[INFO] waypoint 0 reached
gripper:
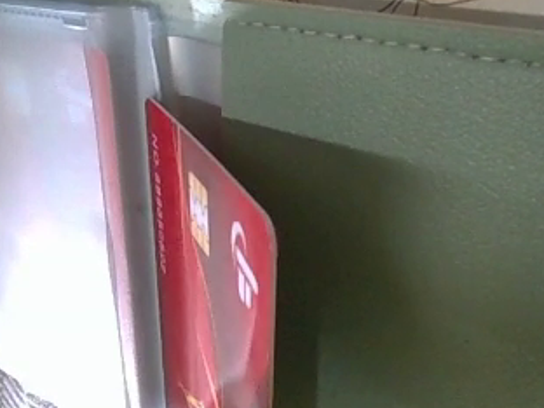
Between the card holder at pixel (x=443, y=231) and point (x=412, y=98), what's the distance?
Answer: 1.7 cm.
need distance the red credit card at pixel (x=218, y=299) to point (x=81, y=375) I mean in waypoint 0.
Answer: 6.5 cm.
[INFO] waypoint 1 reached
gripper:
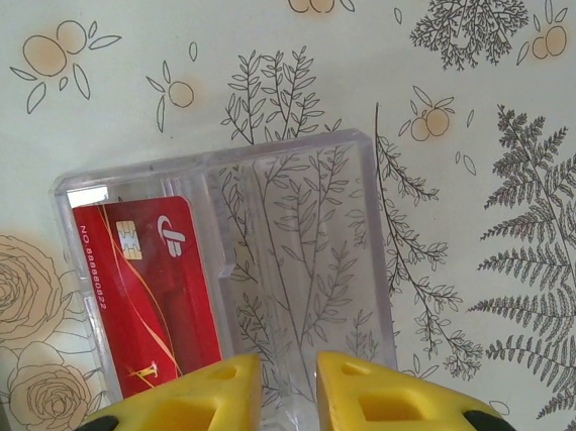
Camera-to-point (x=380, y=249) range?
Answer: 15.2 cm.
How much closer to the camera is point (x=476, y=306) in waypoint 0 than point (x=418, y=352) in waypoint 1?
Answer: 7.5 cm.
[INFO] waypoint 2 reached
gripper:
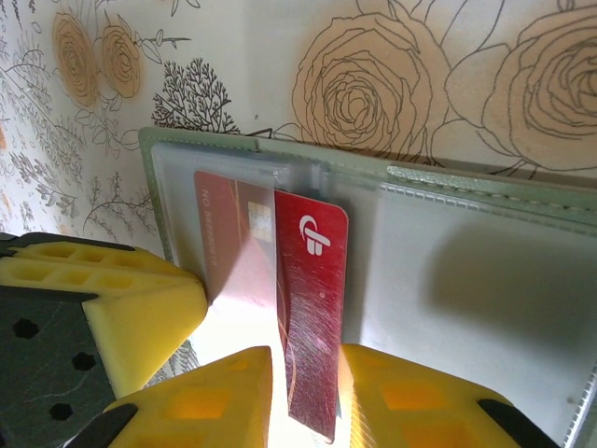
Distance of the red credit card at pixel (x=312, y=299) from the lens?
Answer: 10.0 cm.
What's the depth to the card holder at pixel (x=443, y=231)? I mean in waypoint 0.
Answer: 8.7 cm.
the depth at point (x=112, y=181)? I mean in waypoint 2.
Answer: 18.1 cm.
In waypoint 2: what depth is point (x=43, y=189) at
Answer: 25.5 cm.
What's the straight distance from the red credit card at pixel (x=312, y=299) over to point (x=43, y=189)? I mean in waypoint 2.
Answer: 24.6 cm.
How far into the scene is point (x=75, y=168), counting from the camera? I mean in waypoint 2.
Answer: 20.5 cm.
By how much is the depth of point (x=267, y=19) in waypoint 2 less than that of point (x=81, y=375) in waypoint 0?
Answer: 6.0 cm.
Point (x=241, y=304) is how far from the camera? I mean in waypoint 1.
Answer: 14.4 cm.
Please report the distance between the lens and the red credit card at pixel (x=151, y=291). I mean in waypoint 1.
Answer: 10.6 cm.
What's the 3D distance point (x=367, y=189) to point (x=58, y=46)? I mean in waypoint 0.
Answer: 6.1 cm.
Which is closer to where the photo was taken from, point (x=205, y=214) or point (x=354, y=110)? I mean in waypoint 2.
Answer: Point (x=354, y=110).
